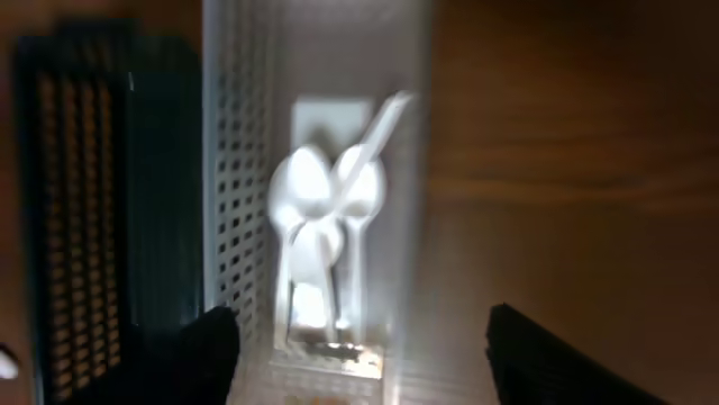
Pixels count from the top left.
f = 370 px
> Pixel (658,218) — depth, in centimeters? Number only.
27.5
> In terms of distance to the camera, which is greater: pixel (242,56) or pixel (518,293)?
pixel (518,293)
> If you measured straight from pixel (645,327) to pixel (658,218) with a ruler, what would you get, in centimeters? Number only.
8.8
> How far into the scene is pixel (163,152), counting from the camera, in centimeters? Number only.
31.3
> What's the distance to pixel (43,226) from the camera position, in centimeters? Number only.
25.1
